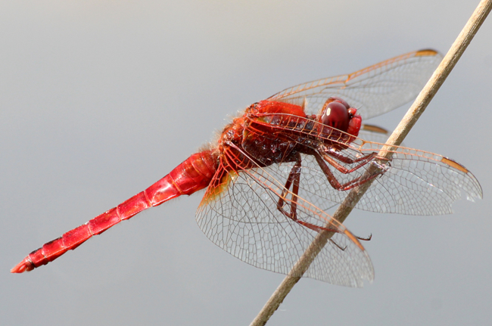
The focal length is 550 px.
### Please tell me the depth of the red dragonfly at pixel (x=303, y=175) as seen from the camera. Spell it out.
six centimetres

